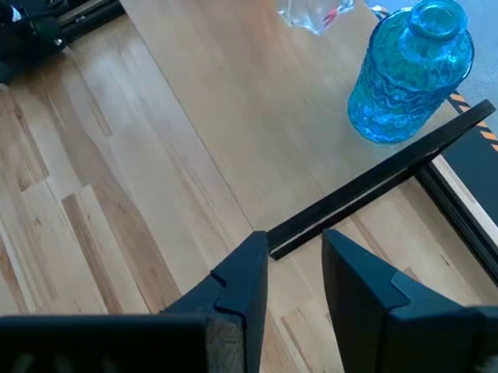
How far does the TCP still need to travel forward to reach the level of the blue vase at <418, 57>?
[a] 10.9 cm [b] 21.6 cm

[a]

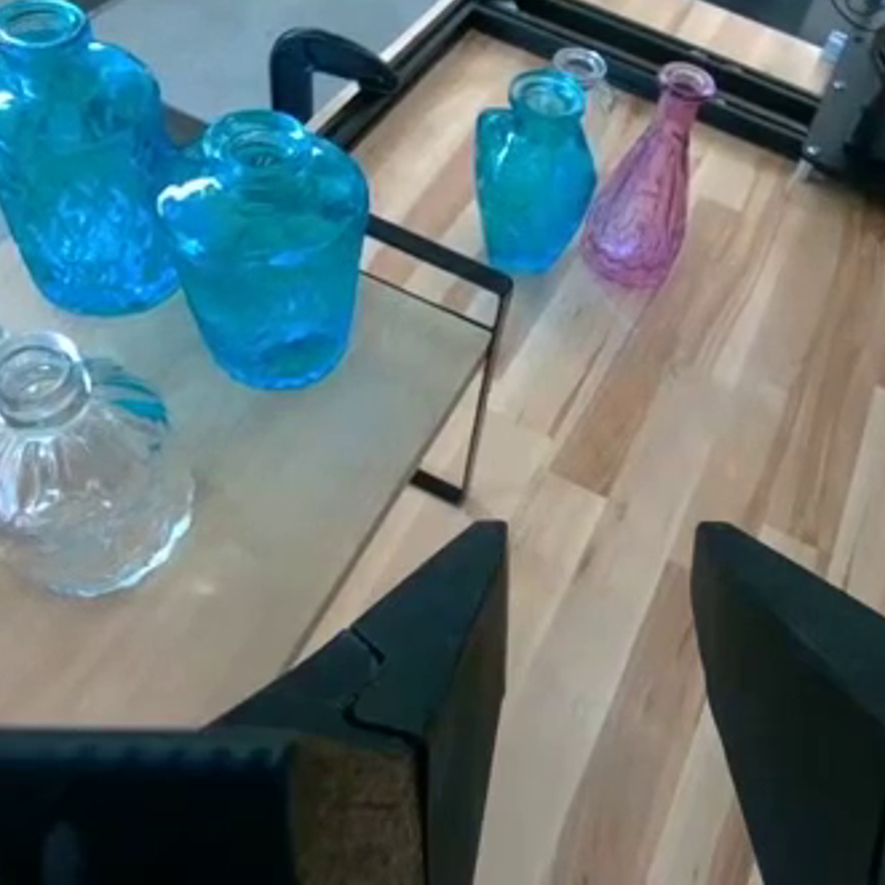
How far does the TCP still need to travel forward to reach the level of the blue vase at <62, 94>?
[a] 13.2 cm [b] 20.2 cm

[b]

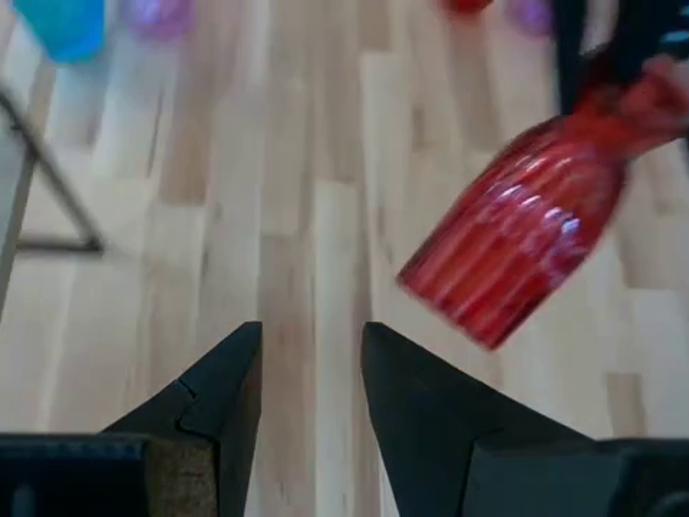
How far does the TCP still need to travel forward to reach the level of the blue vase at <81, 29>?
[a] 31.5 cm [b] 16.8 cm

[a]

